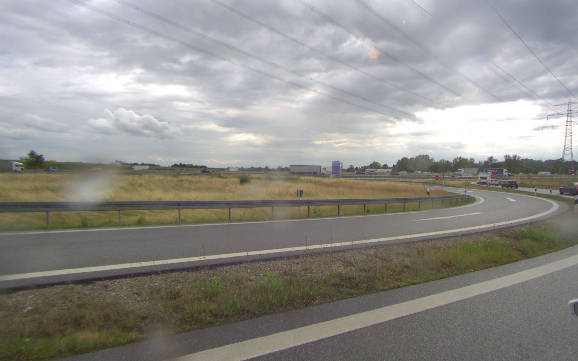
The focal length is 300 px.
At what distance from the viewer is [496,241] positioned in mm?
7237

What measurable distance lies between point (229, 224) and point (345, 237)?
4.21 meters

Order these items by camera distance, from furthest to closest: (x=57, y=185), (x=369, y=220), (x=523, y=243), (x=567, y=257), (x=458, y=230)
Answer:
1. (x=57, y=185)
2. (x=369, y=220)
3. (x=458, y=230)
4. (x=523, y=243)
5. (x=567, y=257)

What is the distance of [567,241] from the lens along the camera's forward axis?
868 centimetres

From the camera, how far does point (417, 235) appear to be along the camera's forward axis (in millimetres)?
8378

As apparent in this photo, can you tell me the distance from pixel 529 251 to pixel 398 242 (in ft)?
9.85

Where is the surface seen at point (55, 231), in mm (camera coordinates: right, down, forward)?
(-6314, 1320, 8173)

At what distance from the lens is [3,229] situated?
890cm

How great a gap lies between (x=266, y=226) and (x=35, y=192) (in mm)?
21237

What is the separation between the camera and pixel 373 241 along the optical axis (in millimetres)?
7666

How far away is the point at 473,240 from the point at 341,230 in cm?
348

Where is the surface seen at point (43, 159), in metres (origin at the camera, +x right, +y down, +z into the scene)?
(-58.79, -4.72, 72.54)

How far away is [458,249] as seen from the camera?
6038 millimetres

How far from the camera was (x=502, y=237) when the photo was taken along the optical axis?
885cm

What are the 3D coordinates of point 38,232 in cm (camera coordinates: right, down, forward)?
(-647, 128, 784)

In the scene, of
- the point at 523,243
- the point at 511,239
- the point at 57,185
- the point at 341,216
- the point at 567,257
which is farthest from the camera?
the point at 57,185

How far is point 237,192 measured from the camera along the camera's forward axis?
2776 centimetres

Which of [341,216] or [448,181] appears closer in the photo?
[341,216]

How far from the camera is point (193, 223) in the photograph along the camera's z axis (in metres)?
10.7

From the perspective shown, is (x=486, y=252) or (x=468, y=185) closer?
(x=486, y=252)

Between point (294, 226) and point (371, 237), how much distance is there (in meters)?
2.76

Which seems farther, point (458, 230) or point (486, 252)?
point (458, 230)

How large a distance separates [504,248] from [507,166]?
5389 cm
